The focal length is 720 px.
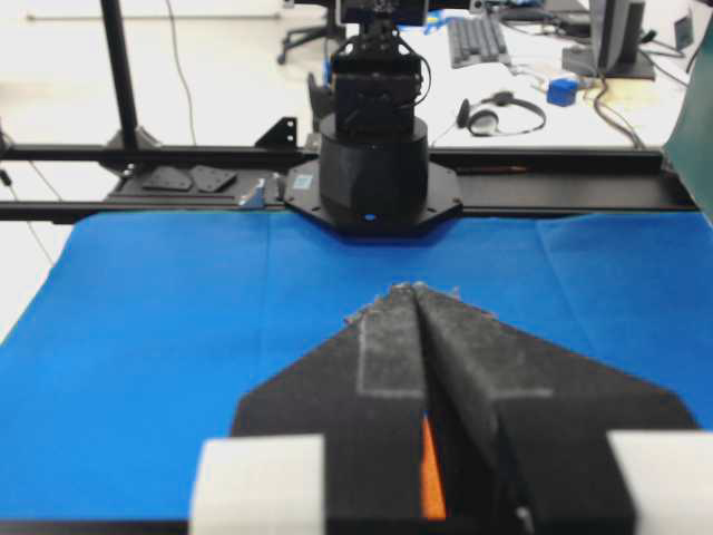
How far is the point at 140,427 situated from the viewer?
1.552 ft

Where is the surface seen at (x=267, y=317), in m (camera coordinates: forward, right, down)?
(0.567, -0.066, 0.031)

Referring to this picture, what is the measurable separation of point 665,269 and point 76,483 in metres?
0.486

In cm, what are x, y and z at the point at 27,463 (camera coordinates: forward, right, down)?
(45.2, -20.3, 11.6)

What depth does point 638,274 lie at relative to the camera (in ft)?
1.998

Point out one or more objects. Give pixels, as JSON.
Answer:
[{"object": "keyboard", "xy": [482, 39]}]

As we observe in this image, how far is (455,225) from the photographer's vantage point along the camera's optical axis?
67.8 centimetres

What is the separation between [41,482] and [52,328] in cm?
15.6

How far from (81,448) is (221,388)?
97 millimetres

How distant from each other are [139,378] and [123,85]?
44.1cm

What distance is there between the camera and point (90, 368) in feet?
1.718

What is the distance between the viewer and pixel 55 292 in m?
0.602

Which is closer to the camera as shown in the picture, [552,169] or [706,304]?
[706,304]

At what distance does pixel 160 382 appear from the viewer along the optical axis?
0.509 metres

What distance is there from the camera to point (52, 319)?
0.572 metres

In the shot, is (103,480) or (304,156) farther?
(304,156)

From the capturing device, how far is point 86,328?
0.562 m

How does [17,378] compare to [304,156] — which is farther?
[304,156]
